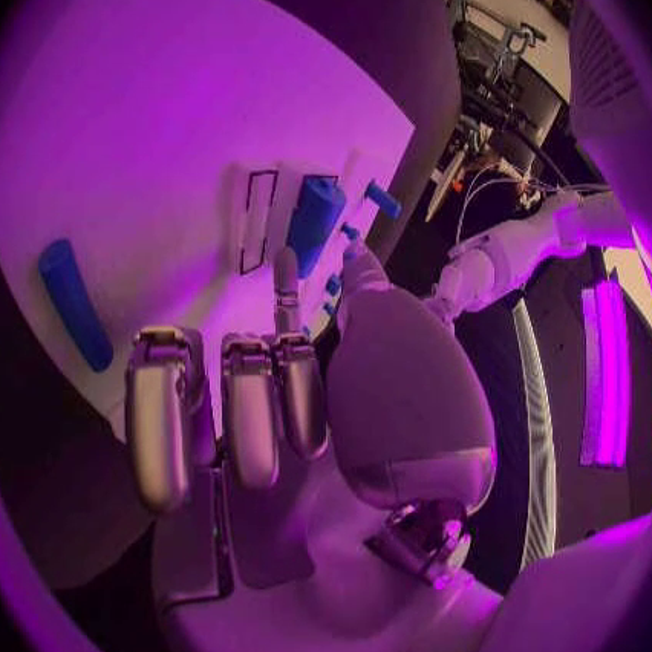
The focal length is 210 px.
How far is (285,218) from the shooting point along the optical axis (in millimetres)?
123

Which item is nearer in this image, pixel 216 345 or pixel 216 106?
pixel 216 106

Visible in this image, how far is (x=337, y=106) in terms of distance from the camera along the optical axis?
11.2 centimetres

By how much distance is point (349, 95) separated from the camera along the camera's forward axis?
0.11 metres

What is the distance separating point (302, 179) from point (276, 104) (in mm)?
38

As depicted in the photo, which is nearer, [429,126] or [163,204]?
[163,204]

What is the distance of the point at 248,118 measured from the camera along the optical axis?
0.248 feet

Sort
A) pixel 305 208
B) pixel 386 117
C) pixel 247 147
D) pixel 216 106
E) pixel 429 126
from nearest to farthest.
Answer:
1. pixel 216 106
2. pixel 247 147
3. pixel 305 208
4. pixel 386 117
5. pixel 429 126

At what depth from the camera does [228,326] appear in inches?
6.49

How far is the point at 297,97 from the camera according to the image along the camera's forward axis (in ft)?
0.28

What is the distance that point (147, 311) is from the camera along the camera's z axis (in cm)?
8.8

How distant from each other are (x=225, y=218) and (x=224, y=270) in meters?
0.03

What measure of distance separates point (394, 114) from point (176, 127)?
21.7 cm

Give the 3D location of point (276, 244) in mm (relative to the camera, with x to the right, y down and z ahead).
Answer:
(-34, -45, 134)

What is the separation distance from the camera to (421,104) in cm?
20.7

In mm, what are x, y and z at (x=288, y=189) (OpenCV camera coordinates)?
(-22, -64, 109)

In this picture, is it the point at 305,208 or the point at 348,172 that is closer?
the point at 305,208

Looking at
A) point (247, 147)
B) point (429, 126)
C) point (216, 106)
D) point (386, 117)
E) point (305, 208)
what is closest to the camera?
point (216, 106)

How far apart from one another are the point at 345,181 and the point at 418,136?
0.23 m

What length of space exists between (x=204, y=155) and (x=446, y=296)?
0.37 m

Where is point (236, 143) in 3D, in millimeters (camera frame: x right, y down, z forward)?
(-44, -72, 80)

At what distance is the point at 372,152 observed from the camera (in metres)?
0.18
